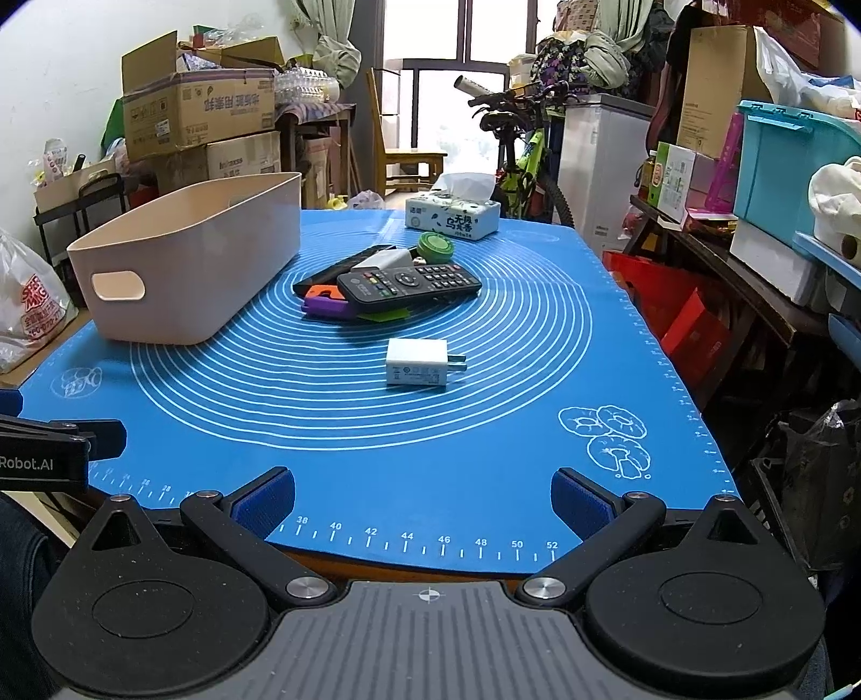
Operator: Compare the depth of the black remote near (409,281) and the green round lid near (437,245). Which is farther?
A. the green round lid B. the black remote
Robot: A. the green round lid
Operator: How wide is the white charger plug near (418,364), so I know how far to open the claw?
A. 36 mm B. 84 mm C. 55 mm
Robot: A. 36 mm
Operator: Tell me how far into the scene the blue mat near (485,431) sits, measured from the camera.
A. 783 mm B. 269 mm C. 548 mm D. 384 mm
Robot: B. 269 mm
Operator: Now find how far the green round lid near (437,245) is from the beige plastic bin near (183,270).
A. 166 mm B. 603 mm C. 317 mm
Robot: C. 317 mm
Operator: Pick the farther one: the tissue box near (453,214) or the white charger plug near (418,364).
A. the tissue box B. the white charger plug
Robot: A. the tissue box
